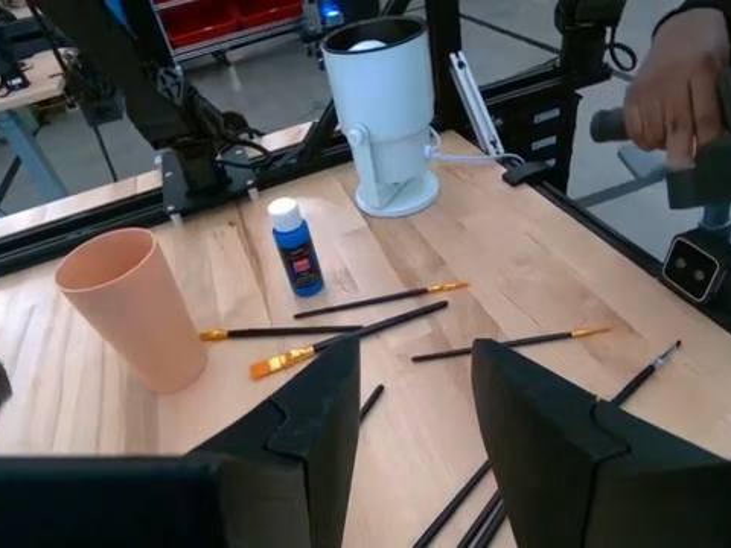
A list of the two items meant to run from right to left was accidentally written left to right. Which item heads that mistaken list, the blue bottle at [290, 229] or the orange-brown cup?
The orange-brown cup

If the camera turned away from the orange-brown cup by mistake, from which edge of the view would the orange-brown cup leave, left or right?
Left

